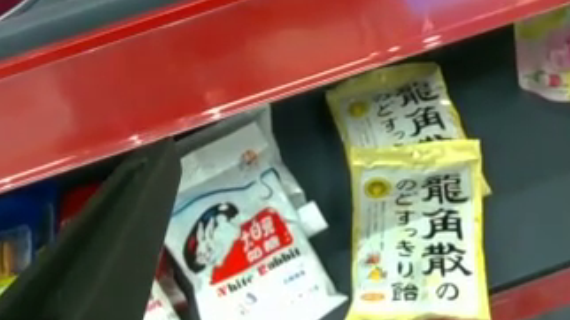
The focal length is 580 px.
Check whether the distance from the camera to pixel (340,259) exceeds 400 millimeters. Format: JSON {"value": true}
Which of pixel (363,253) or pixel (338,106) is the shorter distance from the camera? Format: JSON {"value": "pixel (363,253)"}
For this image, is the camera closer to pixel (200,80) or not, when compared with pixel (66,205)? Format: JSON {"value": true}
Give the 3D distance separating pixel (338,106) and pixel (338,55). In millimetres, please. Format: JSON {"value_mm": 463}
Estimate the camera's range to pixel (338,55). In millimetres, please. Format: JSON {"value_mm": 203}
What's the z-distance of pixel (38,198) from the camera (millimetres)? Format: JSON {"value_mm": 689}
